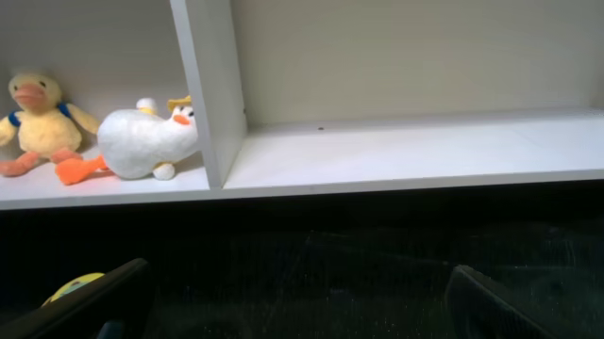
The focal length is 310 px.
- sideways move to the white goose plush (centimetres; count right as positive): -16.3
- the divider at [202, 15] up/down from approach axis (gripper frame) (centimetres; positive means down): -6.7
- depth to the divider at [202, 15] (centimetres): 28.9
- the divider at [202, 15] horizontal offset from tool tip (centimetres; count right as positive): -9.7
